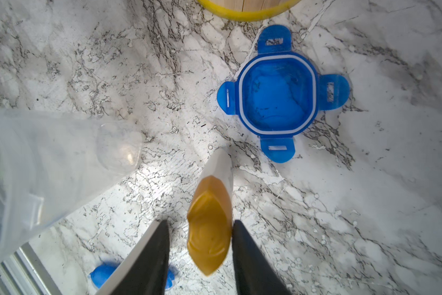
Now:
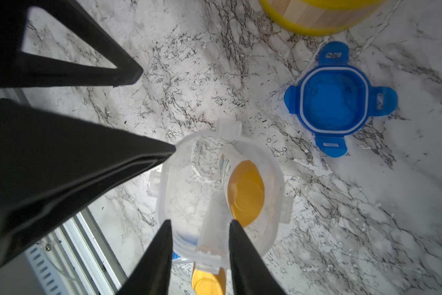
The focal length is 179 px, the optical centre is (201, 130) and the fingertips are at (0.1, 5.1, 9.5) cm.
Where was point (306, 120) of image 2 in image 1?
[248, 121]
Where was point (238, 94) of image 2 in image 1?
[173, 96]
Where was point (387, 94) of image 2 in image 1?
[338, 83]
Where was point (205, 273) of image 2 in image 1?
out of view
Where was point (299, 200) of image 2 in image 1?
[249, 213]
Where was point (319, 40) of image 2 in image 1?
[258, 25]
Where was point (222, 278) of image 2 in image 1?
out of view
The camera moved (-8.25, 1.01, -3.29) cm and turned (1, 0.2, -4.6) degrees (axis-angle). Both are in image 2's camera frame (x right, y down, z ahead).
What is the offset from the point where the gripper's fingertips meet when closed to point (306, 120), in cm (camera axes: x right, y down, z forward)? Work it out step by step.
In image 1: (248, 121)
Lens distortion: small
Corrected for the turn = (248, 121) rotated by (-1, -0.2, 4.6) degrees = (248, 128)
Parallax in x = 248 - 306 = -58 px
Pixels from centre = 248 - 201 = 47 px
Depth = (focal length · move right - pixels from centre · move ahead) / parallax = (179 · (-8.25) - 47 · (-3.29)) / (-58) = (-1476.75 - (-154.63)) / (-58) = -1322.12 / (-58) = 22.8 cm
Right of the camera = (x - centre x) · depth / focal length = (306 - 201) · 22.8 / 179 = 13.4 cm
Down from the camera = (y - centre y) · depth / focal length = (120 - 130) · 22.8 / 179 = -1.3 cm
Offset = (right, down, depth) - fingertips = (13.4, -1.3, 22.8) - (0.1, 5.1, 9.5) = (13.3, -6.4, 13.3) cm
Between the fingers? no
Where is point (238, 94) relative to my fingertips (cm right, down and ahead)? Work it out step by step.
In image 1: (173, 96)
Lens distortion: small
Corrected for the turn = (173, 96) rotated by (-1, -0.2, 4.6) degrees = (175, 97)
Parallax in x = 175 - 238 = -63 px
Pixels from centre = 175 - 201 = -26 px
Depth = (focal length · move right - pixels from centre · move ahead) / parallax = (179 · (-8.25) - (-26) · (-3.29)) / (-63) = (-1476.75 - 85.54) / (-63) = -1562.29 / (-63) = 24.8 cm
Right of the camera ≈ 5.2 cm
Down from the camera ≈ -4.6 cm
Offset = (right, down, depth) - fingertips = (5.2, -4.6, 24.8) - (0.1, 5.1, 9.5) = (5.1, -9.7, 15.3) cm
Between the fingers? no
